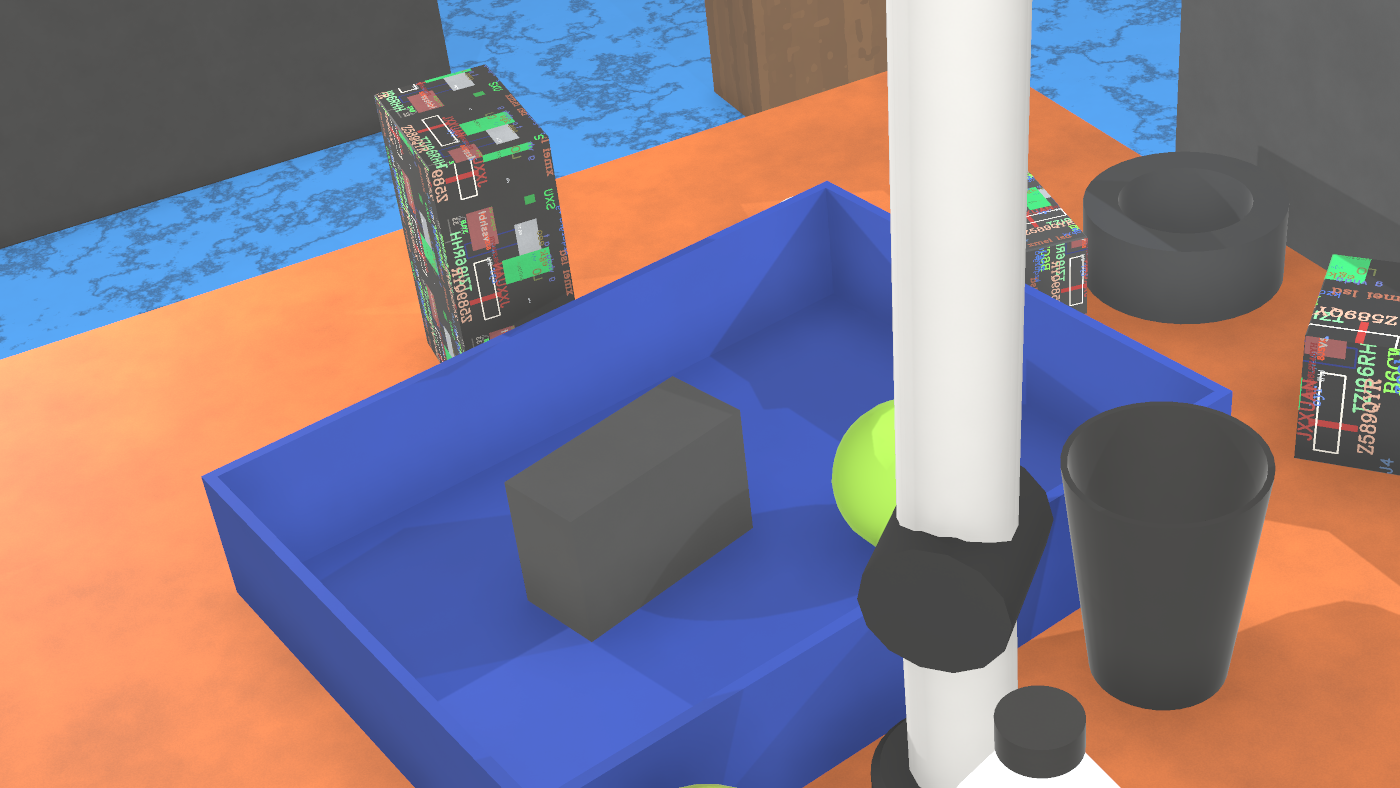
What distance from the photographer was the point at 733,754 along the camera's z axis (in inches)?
32.08

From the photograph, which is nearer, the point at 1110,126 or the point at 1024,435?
the point at 1024,435

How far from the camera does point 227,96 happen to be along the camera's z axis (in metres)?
3.12

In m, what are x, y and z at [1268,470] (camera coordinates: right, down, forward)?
(0.237, 0.032, 0.819)

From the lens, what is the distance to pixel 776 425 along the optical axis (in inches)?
42.13

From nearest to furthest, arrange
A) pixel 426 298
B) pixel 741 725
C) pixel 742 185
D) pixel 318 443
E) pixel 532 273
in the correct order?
1. pixel 741 725
2. pixel 318 443
3. pixel 532 273
4. pixel 426 298
5. pixel 742 185

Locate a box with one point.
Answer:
[474, 207]

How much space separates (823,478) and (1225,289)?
26.3 centimetres

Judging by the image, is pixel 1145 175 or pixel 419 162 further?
pixel 1145 175

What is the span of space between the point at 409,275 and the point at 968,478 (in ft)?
2.06

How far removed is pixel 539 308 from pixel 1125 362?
0.32 meters

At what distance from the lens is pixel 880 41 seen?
3.15m

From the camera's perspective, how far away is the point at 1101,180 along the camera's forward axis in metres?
1.16

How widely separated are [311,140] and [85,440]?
2.16m

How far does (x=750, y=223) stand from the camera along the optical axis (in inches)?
43.63

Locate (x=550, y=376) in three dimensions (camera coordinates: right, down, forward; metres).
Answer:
(-0.081, -0.009, 1.065)

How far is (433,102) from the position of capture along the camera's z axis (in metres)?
1.07

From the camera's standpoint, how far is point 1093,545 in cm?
82.5
